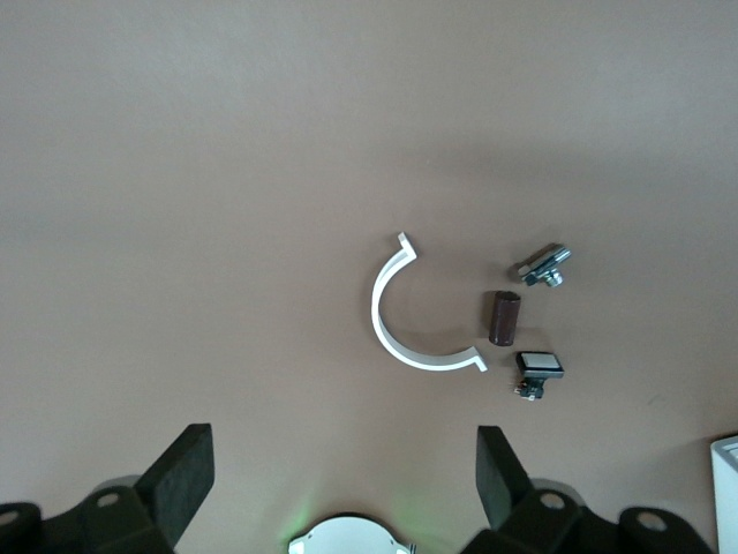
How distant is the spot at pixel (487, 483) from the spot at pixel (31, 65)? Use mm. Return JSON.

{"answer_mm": 557}

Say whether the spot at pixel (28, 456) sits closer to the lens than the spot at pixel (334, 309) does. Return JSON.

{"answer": false}

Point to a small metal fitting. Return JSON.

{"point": [544, 267]}

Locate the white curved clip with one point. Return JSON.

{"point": [390, 341]}

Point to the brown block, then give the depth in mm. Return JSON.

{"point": [503, 317], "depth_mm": 520}

